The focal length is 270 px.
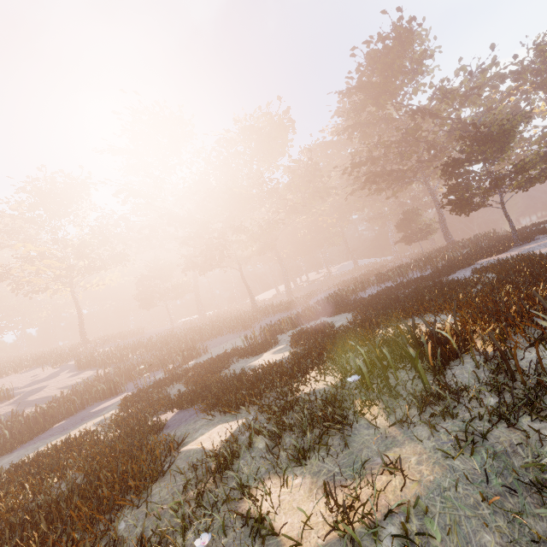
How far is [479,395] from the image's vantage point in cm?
424

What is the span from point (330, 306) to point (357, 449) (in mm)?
18462

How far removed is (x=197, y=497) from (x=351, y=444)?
8.67ft

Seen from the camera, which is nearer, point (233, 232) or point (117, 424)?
point (117, 424)

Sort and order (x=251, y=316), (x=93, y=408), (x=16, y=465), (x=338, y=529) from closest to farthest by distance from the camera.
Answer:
(x=338, y=529), (x=16, y=465), (x=93, y=408), (x=251, y=316)

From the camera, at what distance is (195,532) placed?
369 cm

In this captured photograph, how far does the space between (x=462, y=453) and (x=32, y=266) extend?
154ft

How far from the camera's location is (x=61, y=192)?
131 ft

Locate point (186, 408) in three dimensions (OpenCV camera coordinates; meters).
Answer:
(-3.27, 5.10, 10.30)

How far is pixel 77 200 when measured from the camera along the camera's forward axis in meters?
41.1

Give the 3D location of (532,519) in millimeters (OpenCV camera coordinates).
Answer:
(2808, 2660, 2961)

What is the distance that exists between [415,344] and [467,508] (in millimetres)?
3892

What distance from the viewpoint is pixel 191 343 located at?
30.7 m

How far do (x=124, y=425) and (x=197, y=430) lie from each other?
5119 millimetres

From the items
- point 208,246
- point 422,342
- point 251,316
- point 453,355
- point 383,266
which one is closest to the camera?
point 453,355

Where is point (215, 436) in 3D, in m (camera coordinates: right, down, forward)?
(-1.43, 4.02, 6.76)

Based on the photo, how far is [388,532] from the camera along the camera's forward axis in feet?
9.46

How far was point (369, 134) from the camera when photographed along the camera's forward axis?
36.9 m

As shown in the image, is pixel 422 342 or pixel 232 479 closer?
pixel 232 479

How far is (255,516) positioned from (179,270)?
218 feet

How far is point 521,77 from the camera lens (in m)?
30.9

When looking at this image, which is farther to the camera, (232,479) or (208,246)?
(208,246)

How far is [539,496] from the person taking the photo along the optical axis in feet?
10.0
